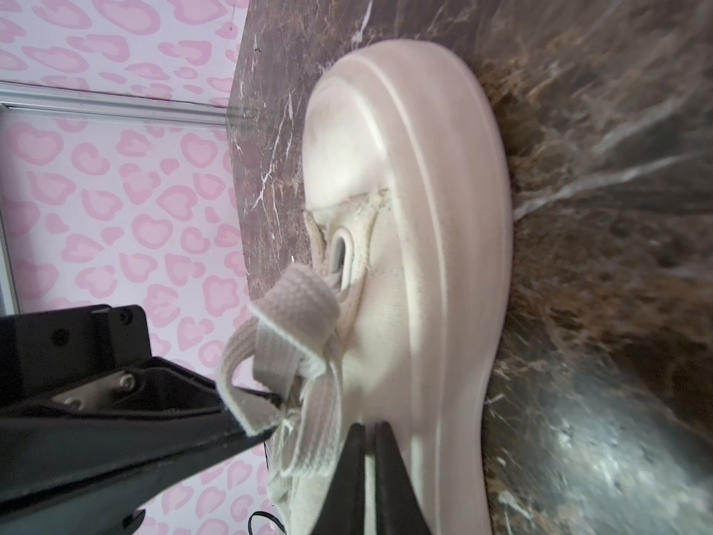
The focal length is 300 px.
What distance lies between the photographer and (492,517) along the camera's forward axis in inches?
4.90

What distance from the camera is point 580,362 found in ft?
0.28

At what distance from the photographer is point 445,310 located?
9.0 centimetres

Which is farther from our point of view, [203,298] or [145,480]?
[203,298]

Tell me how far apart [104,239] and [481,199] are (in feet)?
2.51

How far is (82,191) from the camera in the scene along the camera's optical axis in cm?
61.0

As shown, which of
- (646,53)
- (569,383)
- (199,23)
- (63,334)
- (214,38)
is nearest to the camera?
(646,53)

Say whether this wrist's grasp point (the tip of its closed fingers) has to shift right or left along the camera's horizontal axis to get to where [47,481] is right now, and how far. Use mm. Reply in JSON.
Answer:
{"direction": "left", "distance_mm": 93}

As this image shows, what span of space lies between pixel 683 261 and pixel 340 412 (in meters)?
0.10

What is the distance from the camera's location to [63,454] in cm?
9.2

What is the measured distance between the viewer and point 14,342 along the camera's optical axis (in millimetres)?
113

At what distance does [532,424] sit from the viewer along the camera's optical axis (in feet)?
0.34

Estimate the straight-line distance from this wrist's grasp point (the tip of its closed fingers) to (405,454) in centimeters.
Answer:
1.5

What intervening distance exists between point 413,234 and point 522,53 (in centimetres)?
6.3

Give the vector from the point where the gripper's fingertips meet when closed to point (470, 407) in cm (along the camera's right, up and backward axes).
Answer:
(3.9, 0.2, -1.5)

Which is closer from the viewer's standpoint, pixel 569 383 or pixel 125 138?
pixel 569 383

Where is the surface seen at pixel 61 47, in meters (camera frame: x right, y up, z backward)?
(-0.442, 0.310, -0.470)

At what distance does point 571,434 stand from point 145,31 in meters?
0.64

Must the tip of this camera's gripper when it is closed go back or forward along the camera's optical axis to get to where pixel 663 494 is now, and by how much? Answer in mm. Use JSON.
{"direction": "back", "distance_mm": 22}

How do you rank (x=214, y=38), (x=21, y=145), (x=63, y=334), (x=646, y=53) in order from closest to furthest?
(x=646, y=53)
(x=63, y=334)
(x=214, y=38)
(x=21, y=145)

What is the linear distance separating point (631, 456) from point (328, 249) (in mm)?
105

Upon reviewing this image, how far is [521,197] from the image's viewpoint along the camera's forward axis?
97 mm

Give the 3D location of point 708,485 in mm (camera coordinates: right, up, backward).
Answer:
(81, -47, -65)

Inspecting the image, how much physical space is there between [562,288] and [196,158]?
0.78 metres

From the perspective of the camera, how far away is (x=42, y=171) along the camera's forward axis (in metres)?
0.58

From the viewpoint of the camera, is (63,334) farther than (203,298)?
No

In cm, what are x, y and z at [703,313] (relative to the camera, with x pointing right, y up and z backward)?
(7.7, -0.9, -6.3)
